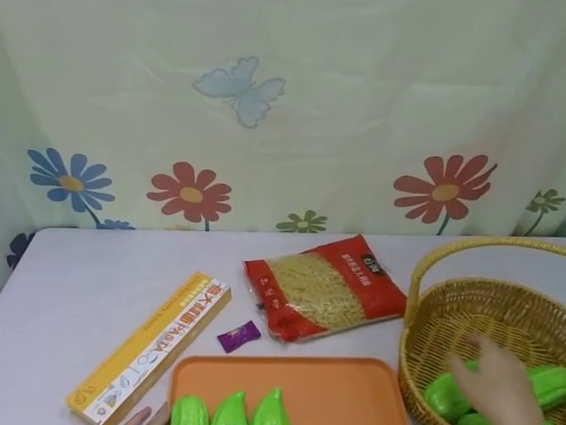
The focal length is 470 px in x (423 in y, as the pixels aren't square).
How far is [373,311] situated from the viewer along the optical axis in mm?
727

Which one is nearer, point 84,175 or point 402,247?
point 84,175

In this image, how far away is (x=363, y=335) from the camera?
72.2 cm

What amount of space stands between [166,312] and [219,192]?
0.796ft

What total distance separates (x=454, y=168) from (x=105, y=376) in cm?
61.5

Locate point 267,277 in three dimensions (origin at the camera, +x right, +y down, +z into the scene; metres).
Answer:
(-0.027, 0.115, 0.746)

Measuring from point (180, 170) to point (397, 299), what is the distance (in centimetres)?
41.2

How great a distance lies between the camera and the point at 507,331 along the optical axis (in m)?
0.724

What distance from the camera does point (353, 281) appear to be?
2.454 feet

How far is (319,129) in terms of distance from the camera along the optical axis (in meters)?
0.716

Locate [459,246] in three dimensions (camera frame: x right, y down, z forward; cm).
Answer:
(19.1, 4.1, 53.8)

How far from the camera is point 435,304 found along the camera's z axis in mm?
716

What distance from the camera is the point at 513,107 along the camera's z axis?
695 mm

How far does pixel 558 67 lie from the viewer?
0.654 m

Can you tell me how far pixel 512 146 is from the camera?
0.757 m

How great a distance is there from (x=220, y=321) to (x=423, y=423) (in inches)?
12.19

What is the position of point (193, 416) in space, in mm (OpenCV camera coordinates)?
(-110, 274, 565)

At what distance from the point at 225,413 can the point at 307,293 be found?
0.769 ft

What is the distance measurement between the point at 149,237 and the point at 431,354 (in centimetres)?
53.4
